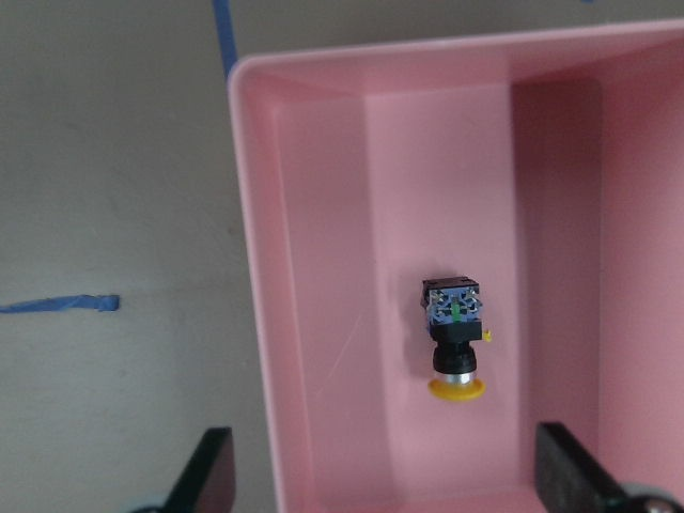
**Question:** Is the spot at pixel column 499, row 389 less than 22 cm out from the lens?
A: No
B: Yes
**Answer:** A

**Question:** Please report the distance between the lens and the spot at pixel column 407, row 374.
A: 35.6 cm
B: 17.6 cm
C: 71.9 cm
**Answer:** A

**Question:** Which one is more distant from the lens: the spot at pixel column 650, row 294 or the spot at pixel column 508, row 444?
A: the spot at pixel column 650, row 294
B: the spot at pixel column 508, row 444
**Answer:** B

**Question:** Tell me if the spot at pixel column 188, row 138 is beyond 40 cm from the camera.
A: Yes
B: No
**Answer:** B

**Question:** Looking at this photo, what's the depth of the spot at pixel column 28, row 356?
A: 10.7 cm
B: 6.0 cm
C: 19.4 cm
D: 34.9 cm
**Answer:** D

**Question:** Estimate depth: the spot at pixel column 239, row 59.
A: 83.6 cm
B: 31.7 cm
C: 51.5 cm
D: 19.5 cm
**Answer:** B

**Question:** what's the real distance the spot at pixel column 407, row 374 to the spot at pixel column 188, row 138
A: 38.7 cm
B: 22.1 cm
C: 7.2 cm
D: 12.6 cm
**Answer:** B

